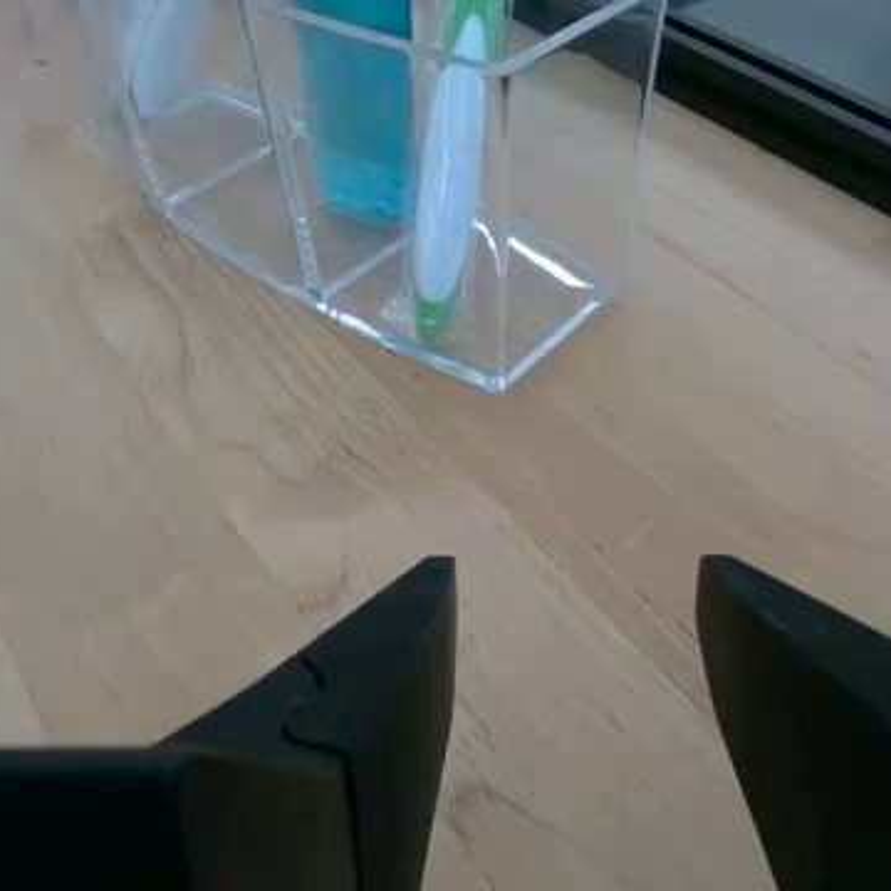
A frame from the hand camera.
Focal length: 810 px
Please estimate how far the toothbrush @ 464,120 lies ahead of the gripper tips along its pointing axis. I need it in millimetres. 96 millimeters along the approach axis.
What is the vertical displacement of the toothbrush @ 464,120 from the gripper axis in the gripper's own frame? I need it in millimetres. I'd say 62 millimeters up.
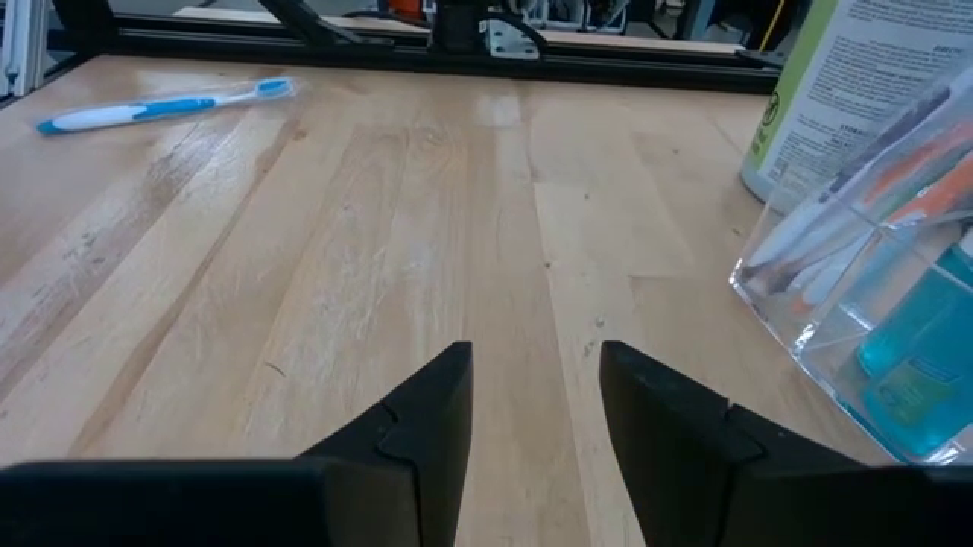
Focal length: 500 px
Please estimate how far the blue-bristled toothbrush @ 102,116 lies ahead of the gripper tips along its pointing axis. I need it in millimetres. 301 millimeters along the approach axis.
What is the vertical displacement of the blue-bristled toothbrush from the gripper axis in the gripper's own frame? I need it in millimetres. I'd say 39 millimeters up.
